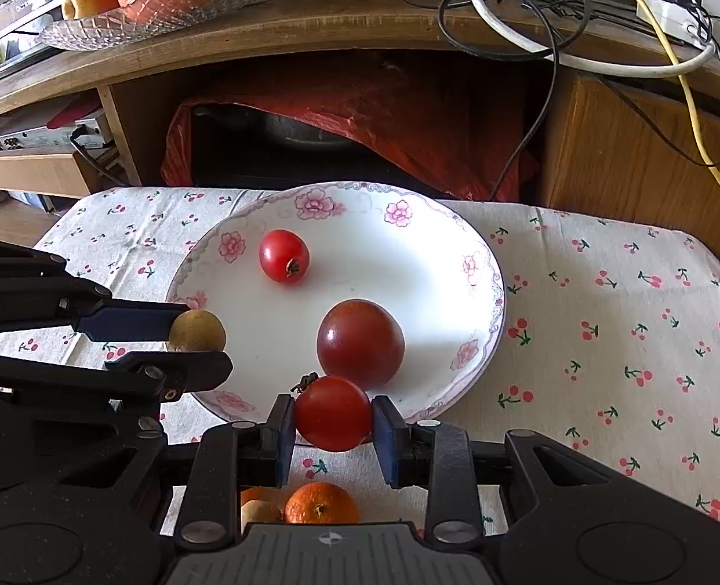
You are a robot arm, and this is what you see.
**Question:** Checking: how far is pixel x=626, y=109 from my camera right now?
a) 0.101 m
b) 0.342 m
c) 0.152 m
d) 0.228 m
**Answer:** d

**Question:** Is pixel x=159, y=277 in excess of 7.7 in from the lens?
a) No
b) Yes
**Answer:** b

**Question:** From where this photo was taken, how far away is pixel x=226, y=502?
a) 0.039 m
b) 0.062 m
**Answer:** b

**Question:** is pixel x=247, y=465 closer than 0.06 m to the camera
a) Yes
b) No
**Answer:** b

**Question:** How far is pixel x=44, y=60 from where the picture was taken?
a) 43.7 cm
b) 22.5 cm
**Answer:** a

